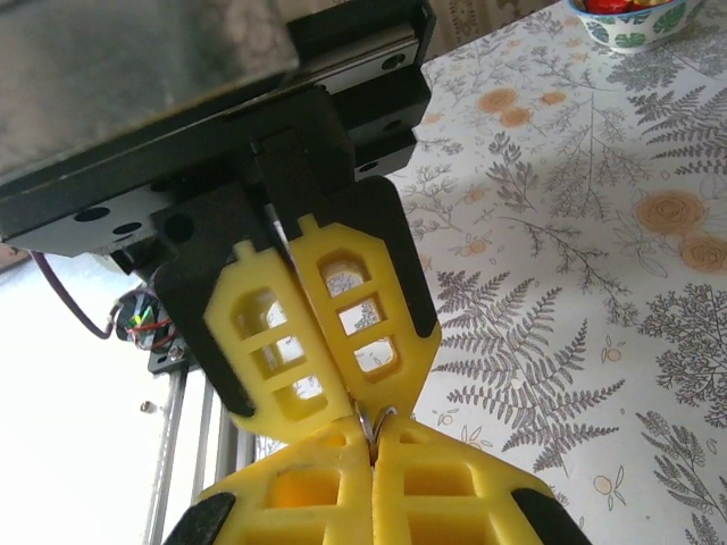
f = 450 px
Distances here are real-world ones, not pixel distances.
Measure point (429,281) to point (518,40), straight line.
Answer:
about 344 mm
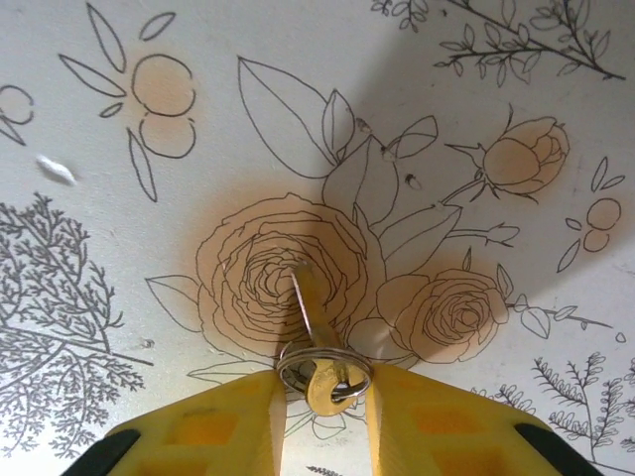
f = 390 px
Measure point (349,100) to point (533,187), straight line.
Answer:
about 45 mm
